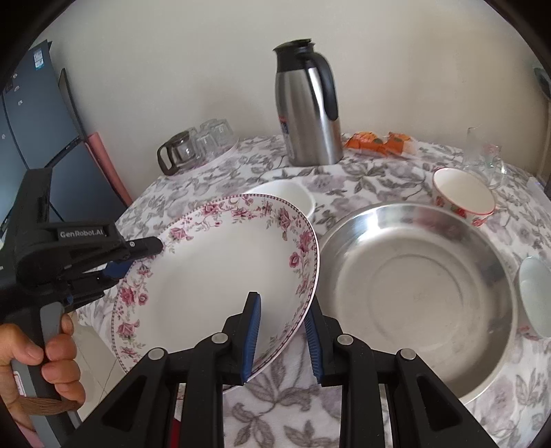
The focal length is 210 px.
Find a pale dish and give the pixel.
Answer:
[537,296]

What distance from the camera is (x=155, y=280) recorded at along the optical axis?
0.184 m

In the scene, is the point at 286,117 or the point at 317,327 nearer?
the point at 317,327

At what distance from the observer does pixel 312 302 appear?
105mm

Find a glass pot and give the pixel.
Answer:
[196,144]

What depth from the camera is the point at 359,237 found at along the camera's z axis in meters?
0.234

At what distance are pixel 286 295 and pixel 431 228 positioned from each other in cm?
20.4

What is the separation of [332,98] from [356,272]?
27.1 centimetres

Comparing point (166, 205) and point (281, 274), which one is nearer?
point (281, 274)

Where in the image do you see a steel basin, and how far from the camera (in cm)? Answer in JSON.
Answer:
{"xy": [413, 286], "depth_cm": 18.8}

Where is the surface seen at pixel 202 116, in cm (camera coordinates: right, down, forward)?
(-29.0, -47.6, 65.5)

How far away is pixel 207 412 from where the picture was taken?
0.043 m

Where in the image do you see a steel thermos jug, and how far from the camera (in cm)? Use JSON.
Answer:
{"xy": [308, 107], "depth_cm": 33.2}

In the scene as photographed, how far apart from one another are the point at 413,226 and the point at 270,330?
21.0 centimetres

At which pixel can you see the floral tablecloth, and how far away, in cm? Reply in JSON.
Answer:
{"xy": [379, 175], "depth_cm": 35.5}

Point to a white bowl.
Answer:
(293, 196)

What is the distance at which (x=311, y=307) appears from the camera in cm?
10.3

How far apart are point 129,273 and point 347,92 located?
0.619m

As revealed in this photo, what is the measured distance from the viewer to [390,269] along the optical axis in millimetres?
208

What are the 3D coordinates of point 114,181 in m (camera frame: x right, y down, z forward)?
(-1.185, -0.440, 1.130)

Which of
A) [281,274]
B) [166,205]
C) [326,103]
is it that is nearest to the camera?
[281,274]

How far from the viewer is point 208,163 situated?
0.566 meters

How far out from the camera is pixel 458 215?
0.662 feet
